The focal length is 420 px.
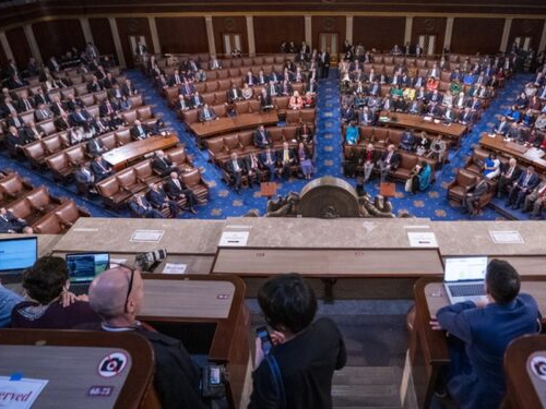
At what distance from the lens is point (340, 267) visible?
14.2 ft

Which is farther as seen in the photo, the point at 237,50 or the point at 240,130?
the point at 237,50

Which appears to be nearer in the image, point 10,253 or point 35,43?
point 10,253

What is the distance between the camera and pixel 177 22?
20765 millimetres

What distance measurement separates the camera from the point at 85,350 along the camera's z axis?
2390 millimetres

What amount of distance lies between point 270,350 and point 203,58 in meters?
19.5

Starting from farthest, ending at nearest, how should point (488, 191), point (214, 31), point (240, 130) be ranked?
point (214, 31) > point (240, 130) > point (488, 191)

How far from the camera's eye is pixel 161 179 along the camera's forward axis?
1118 centimetres

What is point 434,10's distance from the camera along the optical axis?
19023 millimetres

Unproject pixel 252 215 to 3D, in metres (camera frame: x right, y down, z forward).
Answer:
(-0.29, 0.16, 6.48)

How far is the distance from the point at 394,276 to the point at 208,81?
1402 cm

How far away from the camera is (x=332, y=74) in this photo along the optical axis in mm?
19454

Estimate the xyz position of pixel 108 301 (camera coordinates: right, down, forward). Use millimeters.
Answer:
(-911, 547, 2511)

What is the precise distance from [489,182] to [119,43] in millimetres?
18430

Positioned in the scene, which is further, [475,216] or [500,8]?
[500,8]

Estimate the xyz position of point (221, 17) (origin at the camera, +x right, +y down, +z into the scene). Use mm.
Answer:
(-2387, -8884, 20491)

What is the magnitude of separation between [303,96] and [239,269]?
1134 centimetres

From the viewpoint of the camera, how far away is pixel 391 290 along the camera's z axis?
4.63 metres

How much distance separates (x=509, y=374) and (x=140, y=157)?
1168cm

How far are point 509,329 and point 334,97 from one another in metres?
15.2

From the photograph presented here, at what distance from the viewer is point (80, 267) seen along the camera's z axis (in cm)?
418

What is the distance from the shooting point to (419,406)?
3104 mm

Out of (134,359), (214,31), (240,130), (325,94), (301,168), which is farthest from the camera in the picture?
(214,31)
